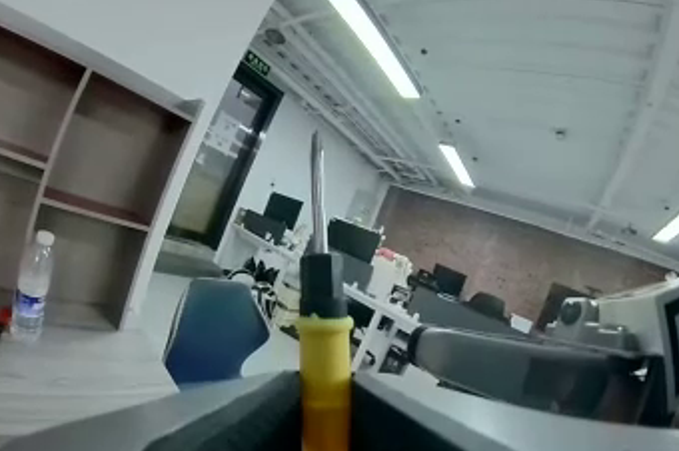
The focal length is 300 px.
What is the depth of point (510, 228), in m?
4.156
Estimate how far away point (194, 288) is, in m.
0.984
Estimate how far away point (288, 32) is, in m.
2.420
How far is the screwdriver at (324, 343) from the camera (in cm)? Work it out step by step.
True size ≈ 1.8 cm
Edge pixels: (300, 344), (348, 343)
Size in pixels = √((348 - 300)² + (344 - 343)²) = 48 px
Depth = focal length × true size / size in pixels = 300 × 1.8 / 48 = 11.2 cm
